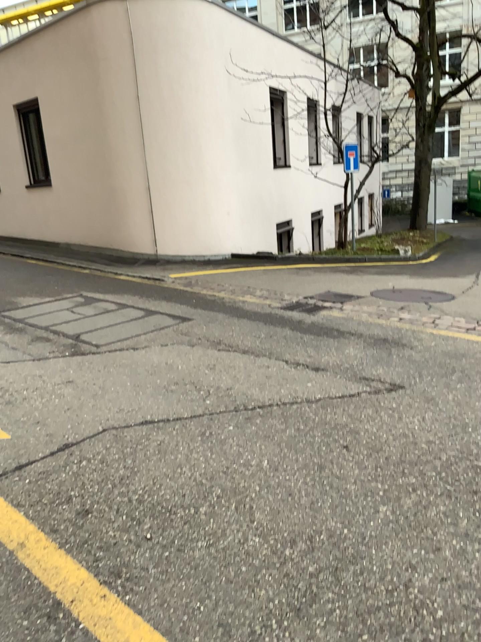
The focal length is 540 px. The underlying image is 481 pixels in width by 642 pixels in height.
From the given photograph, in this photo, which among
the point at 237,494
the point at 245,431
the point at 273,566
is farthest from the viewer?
the point at 245,431

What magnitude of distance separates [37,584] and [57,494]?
618 millimetres

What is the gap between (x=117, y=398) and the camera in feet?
12.1

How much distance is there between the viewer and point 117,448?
3.03 meters

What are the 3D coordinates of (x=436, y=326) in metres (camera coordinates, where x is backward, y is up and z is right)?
(-4.98, -0.11, 1.83)

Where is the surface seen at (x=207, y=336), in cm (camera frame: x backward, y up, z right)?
(-493, -20, -29)

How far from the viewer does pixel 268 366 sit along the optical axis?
13.7 feet

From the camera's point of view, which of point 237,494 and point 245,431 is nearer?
point 237,494

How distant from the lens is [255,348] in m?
4.58

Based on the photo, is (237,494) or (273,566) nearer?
(273,566)

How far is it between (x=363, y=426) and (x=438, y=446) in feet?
1.45

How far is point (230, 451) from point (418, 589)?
1252 mm

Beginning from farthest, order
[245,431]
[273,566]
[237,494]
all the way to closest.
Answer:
[245,431] → [237,494] → [273,566]

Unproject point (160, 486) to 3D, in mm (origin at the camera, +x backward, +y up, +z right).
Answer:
(-2645, -852, -391)

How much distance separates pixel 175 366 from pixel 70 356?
1.00 metres

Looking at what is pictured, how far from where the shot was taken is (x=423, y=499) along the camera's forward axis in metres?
2.47

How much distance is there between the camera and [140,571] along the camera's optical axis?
2.08m

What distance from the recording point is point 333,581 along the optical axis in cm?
199

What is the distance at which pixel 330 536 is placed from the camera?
2238 millimetres

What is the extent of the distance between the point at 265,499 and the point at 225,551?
0.40m

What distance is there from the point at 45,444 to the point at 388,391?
224 cm

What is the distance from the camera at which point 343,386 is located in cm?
379
